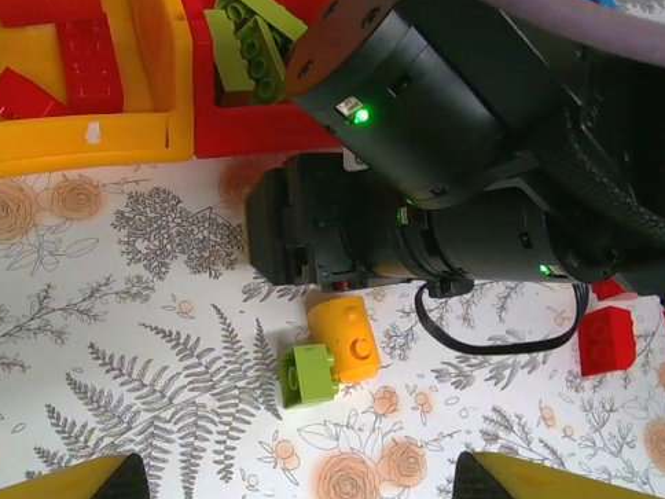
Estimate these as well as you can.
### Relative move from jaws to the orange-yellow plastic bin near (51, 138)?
The fingertips will meet the orange-yellow plastic bin near (51, 138) after a gripper-frame move of 12.8 centimeters to the left, 1.8 centimeters up and 21.4 centimeters forward.

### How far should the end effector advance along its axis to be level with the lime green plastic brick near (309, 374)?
Projected onto the approach axis, the distance from the fingertips to the lime green plastic brick near (309, 374) comes to 17.1 centimeters.

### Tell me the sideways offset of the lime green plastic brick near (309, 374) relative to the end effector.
The horizontal offset in the image from the tool tip to the lime green plastic brick near (309, 374) is 0.8 centimeters to the right.

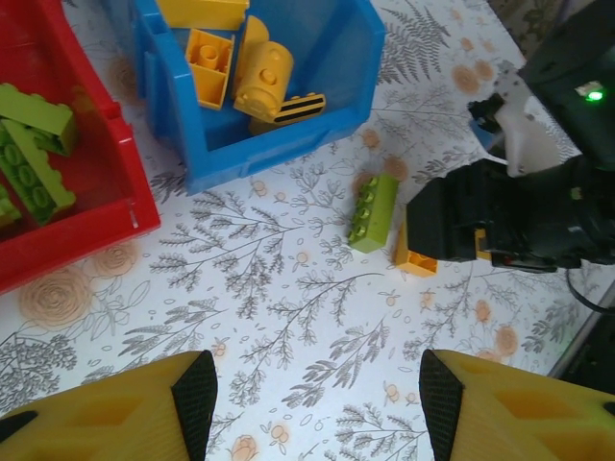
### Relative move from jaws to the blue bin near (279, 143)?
The fingertips will meet the blue bin near (279, 143) after a gripper-frame move of 2.5 centimeters to the left, 1.1 centimeters up and 19.8 centimeters forward.

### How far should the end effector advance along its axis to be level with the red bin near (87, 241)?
Projected onto the approach axis, the distance from the fingertips to the red bin near (87, 241) comes to 12.9 centimeters.

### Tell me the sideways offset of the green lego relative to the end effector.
The horizontal offset in the image from the tool tip to the green lego is 4.9 centimeters to the right.

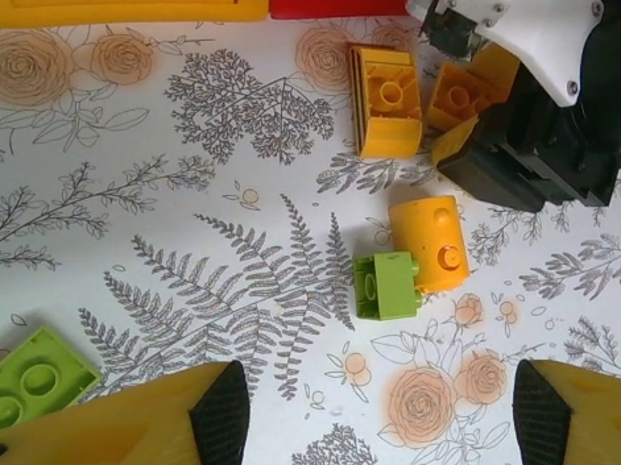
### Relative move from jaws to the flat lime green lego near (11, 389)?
The fingertips will meet the flat lime green lego near (11, 389) after a gripper-frame move of 14.3 centimeters to the left, 8.3 centimeters down and 7.6 centimeters forward.

